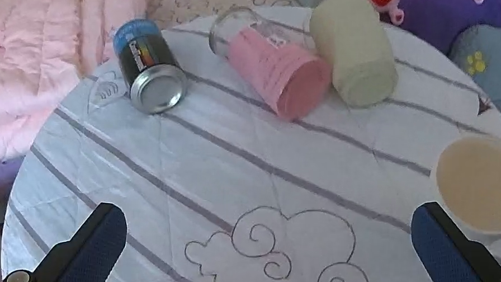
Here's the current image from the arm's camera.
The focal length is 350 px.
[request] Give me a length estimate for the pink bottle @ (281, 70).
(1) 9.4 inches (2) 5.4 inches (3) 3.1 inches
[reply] (2)
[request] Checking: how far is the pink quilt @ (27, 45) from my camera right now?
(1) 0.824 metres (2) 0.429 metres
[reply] (1)
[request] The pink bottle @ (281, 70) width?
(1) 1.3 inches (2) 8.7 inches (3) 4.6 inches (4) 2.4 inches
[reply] (4)
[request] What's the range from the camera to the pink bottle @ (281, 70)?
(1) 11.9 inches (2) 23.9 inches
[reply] (1)
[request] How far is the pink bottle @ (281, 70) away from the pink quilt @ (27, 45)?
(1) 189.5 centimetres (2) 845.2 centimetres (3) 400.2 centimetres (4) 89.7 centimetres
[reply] (4)
